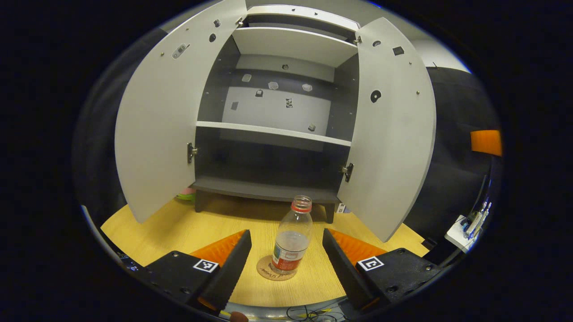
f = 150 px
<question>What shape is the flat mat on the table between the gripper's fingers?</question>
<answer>Round</answer>
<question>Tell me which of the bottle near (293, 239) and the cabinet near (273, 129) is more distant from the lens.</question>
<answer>the cabinet</answer>
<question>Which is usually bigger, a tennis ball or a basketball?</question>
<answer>A basketball is bigger than a tennis ball.</answer>
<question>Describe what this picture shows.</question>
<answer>A robot gripper faces a clear bottle standing on a wooden table, with an open white and grey cabinet behind it.</answer>
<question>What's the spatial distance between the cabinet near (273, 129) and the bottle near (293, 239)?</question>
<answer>29.4 centimeters</answer>
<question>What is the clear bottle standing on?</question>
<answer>A small coaster</answer>
